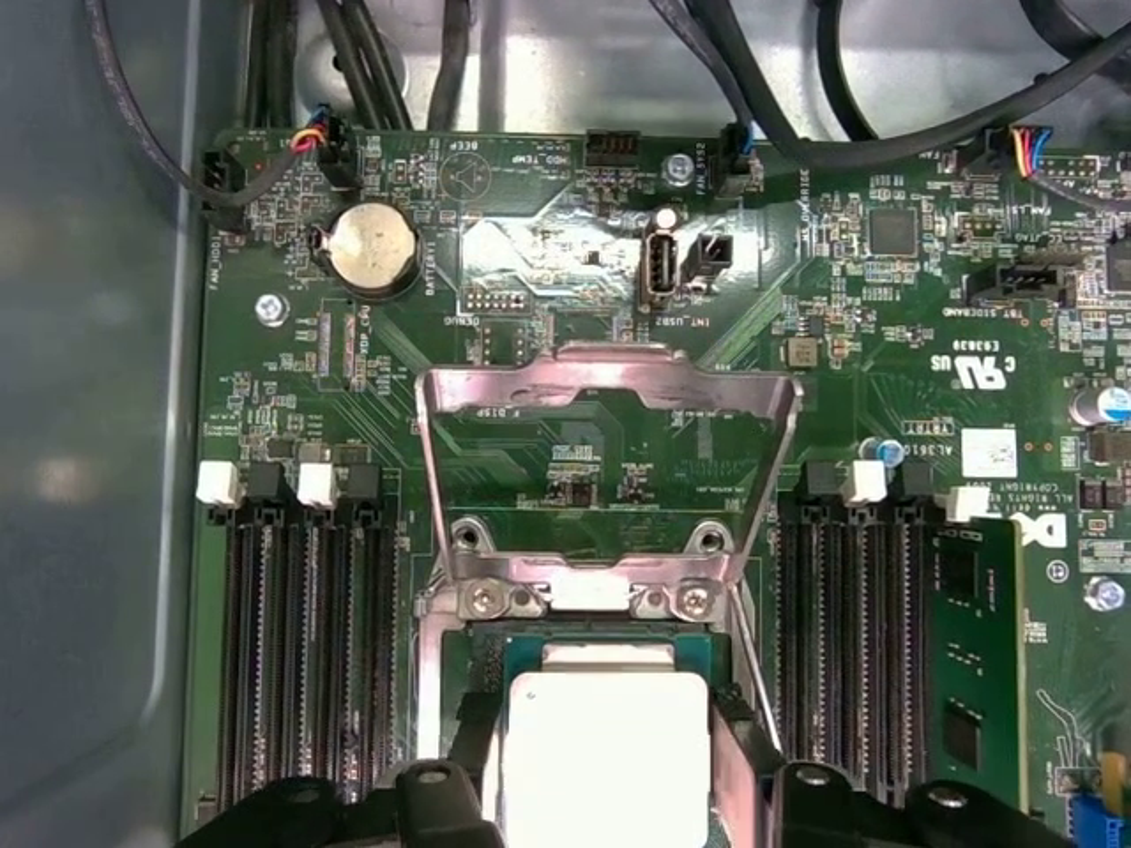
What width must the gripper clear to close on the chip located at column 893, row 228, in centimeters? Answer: It measures about 1.2 centimeters.
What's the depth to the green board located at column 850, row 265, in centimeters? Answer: Approximately 16.7 centimeters.
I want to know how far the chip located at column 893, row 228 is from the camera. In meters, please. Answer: The depth is 0.167 meters.
